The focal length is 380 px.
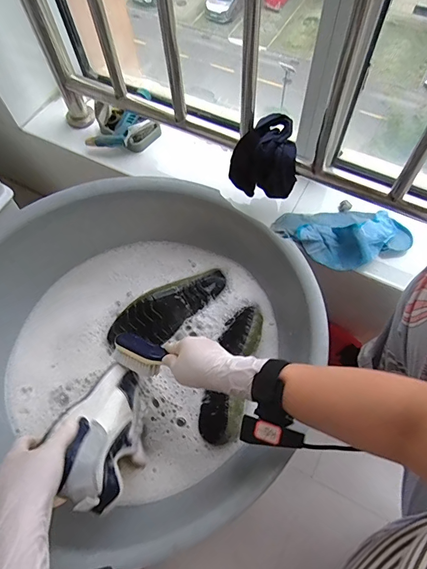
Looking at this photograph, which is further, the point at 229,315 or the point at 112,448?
the point at 229,315

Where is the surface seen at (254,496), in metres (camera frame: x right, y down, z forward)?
(0.047, 0.245, 0.438)

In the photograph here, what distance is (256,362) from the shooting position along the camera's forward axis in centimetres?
42.8

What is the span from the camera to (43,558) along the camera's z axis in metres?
0.31

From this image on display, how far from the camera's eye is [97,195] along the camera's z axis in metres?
0.64

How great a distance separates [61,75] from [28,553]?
2.422 ft

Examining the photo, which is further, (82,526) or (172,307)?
(172,307)

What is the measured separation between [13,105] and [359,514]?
1.02m

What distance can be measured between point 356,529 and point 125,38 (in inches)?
48.34

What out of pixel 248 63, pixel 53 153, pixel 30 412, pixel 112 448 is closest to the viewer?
pixel 112 448

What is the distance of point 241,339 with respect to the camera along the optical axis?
0.62 metres

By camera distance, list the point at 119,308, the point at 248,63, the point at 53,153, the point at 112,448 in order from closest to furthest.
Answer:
the point at 112,448 → the point at 248,63 → the point at 119,308 → the point at 53,153

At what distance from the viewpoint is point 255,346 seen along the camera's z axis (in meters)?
0.62

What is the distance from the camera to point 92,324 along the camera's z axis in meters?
0.67

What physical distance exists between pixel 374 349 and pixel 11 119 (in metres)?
0.83

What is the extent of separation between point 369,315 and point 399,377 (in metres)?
0.42

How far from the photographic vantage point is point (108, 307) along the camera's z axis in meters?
0.68

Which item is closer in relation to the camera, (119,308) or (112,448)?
(112,448)

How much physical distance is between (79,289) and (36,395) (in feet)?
0.63

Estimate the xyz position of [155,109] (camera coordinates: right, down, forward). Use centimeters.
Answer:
(-10.1, -30.6, 66.1)

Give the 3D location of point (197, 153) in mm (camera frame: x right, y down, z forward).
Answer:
(-34, -274, 792)

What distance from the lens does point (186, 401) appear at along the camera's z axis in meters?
0.60

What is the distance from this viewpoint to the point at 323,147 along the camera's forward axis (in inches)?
22.09
